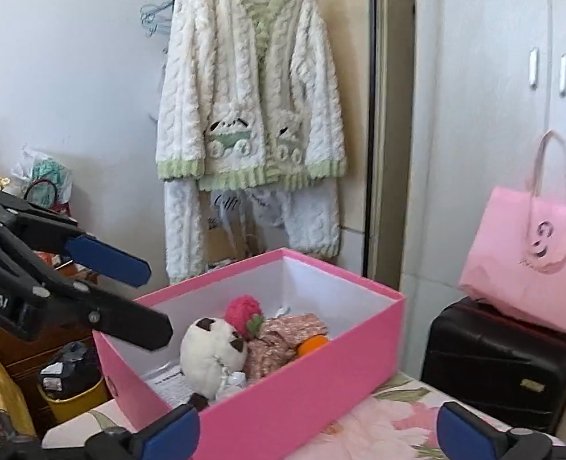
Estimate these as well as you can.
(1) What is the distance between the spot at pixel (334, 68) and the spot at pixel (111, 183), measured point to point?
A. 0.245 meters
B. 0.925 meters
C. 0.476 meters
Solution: B
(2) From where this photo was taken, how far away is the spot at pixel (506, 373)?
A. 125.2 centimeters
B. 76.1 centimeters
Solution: B
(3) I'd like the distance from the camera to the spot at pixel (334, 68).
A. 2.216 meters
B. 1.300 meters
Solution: B
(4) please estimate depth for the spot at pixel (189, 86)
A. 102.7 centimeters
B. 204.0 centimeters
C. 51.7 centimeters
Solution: A
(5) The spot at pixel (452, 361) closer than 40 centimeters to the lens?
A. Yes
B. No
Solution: B
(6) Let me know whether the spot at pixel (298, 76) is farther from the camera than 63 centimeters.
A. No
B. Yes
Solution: B
